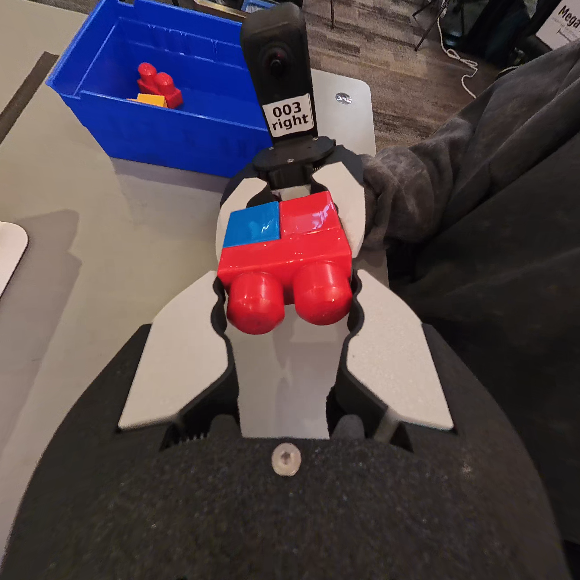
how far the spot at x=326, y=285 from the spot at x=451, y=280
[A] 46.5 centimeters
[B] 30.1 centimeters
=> B
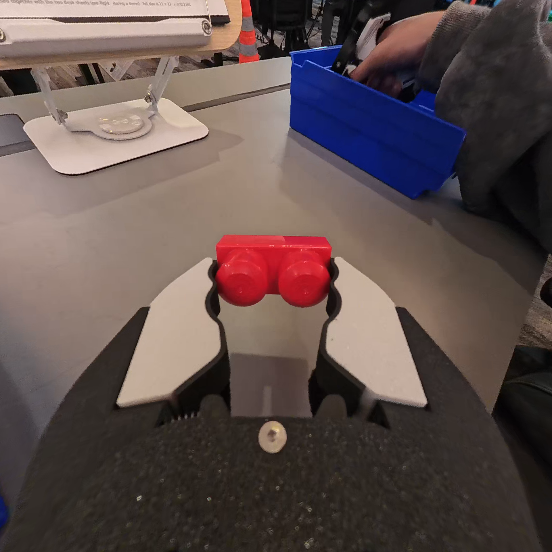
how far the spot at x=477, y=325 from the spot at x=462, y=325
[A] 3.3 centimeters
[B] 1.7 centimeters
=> B
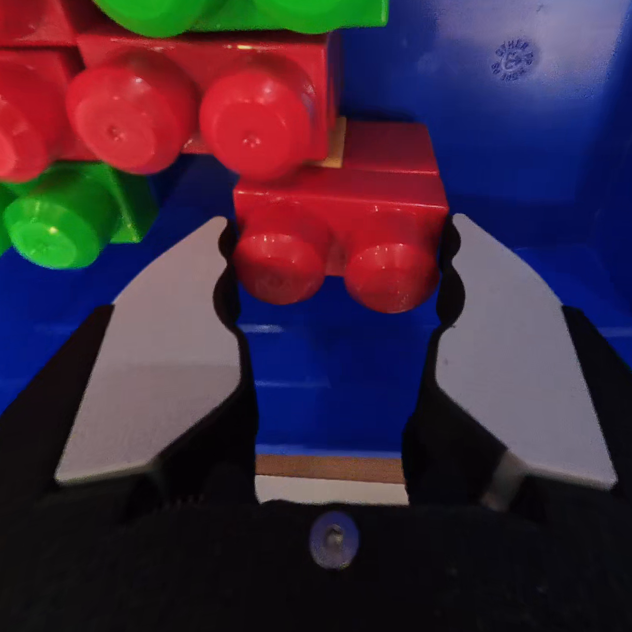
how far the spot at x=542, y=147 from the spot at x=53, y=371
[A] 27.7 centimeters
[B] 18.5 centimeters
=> B
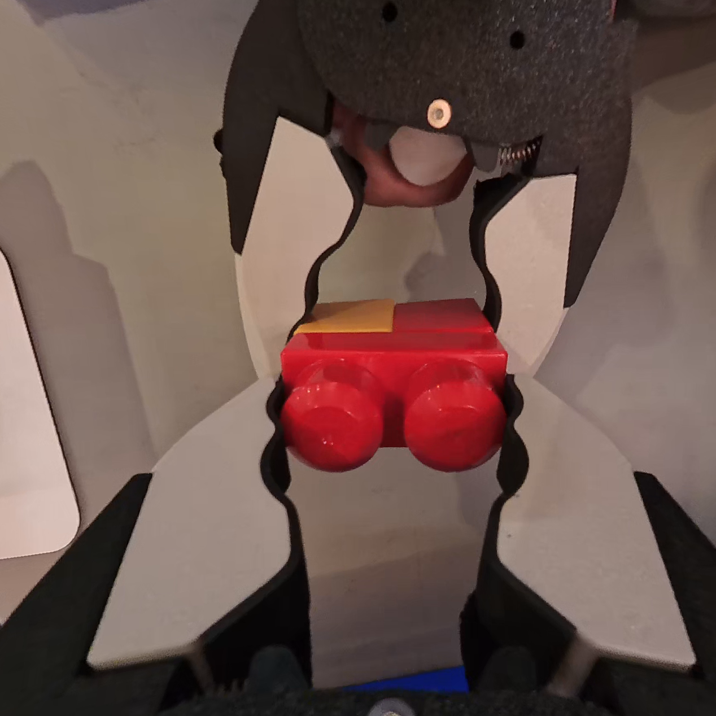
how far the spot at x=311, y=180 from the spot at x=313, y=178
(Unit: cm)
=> 0.1 centimeters.
